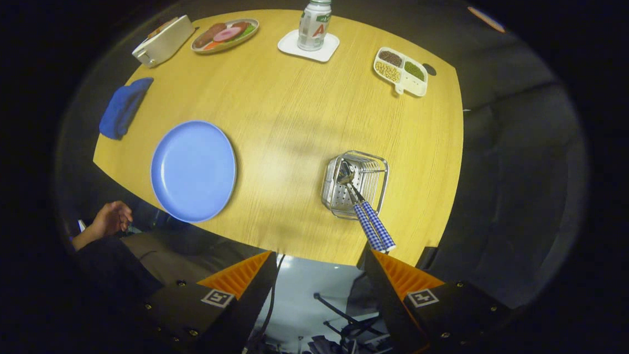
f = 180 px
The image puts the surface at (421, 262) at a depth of 38.8 centimetres.
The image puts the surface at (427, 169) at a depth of 39.0 centimetres.
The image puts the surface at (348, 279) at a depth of 111.4 centimetres.
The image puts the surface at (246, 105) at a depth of 34.5 centimetres.
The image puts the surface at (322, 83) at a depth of 35.9 centimetres.
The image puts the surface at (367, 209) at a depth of 23.2 centimetres.
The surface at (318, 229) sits 36.5 centimetres from the camera.
